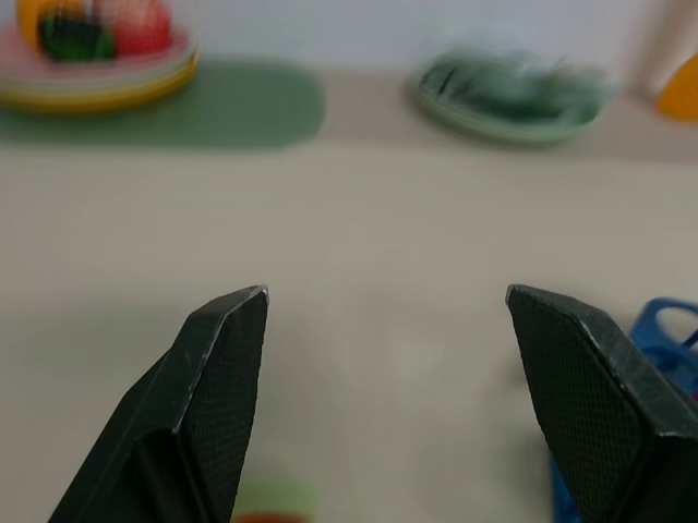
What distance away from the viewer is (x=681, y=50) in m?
0.521

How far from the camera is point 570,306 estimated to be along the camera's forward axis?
8.0 centimetres

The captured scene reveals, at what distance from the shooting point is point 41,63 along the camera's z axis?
38.0 cm

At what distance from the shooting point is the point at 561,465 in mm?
77

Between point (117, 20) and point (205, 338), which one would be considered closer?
point (205, 338)

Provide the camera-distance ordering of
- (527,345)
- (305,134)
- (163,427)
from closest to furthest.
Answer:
(163,427) < (527,345) < (305,134)

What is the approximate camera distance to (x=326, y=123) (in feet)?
1.341

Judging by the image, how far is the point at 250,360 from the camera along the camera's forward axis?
0.285 feet

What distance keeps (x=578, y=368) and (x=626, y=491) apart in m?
0.019

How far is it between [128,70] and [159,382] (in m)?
0.398

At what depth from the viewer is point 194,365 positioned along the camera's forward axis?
0.065 metres

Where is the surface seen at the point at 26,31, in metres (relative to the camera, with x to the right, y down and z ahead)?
(-0.312, -0.225, 0.408)

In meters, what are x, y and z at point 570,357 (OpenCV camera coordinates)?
(0.038, 0.016, 0.074)

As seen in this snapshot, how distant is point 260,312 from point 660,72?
0.653 metres

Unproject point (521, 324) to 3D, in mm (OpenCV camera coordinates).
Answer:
(39, 14, 97)

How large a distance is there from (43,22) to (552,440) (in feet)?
1.689

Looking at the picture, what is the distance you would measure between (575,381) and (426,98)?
0.413 metres

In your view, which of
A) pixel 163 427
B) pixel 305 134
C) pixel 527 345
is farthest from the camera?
pixel 305 134

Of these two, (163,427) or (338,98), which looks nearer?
(163,427)

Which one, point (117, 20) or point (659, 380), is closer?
point (659, 380)

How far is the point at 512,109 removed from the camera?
1.376 feet

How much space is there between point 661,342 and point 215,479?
0.658ft

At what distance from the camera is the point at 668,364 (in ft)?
0.609
